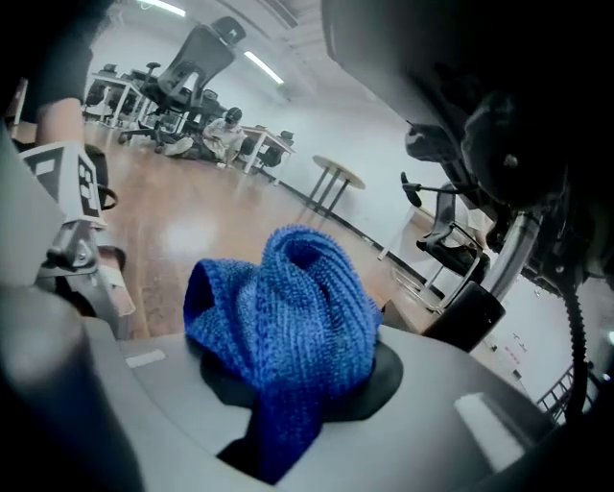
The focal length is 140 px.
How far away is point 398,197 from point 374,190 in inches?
17.00

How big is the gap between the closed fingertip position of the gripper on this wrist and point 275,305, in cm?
5.3

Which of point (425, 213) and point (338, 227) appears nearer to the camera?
point (425, 213)

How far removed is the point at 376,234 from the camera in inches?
93.49

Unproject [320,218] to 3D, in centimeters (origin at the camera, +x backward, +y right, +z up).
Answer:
(-191.8, 22.1, 29.0)

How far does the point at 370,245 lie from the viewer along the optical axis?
87.01 inches

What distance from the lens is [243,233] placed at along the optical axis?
20.62 inches

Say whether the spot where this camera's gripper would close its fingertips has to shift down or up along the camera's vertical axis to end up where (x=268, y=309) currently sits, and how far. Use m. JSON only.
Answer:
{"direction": "up", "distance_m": 0.023}

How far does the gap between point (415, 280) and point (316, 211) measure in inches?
72.39

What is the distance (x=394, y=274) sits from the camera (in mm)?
1265

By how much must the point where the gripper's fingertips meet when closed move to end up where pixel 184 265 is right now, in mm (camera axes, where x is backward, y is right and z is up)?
(-149, -249, -2)

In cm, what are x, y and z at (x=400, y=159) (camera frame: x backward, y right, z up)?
(-207.7, 169.3, 141.1)

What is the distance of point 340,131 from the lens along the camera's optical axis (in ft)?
8.177

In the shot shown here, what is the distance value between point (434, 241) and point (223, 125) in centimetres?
258.4

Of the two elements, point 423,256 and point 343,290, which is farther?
point 423,256

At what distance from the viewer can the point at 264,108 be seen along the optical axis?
3.181m

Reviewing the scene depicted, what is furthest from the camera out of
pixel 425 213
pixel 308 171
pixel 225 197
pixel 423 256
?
pixel 308 171

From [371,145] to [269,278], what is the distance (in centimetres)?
310.4

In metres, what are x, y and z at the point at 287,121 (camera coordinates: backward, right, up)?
(-2.976, -0.421, 2.932)

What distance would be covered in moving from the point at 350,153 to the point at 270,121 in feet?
8.033

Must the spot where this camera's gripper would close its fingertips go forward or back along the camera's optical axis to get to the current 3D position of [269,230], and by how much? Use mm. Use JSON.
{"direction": "forward", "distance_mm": 569}

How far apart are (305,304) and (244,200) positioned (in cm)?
96.0

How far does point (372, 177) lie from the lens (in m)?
2.324

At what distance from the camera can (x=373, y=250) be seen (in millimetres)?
1952

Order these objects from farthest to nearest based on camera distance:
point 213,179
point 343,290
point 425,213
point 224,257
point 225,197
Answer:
1. point 425,213
2. point 213,179
3. point 225,197
4. point 224,257
5. point 343,290

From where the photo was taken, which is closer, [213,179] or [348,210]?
[213,179]

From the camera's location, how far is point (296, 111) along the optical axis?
286.9cm
